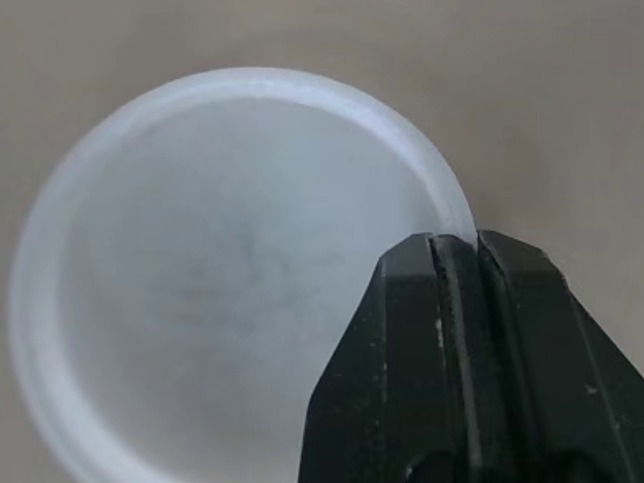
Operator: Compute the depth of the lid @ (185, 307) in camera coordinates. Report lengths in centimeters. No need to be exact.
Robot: 11 cm
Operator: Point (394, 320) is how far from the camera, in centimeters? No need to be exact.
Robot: 7 cm
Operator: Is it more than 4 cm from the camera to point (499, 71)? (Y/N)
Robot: Y
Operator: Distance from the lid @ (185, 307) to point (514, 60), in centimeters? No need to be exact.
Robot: 7 cm
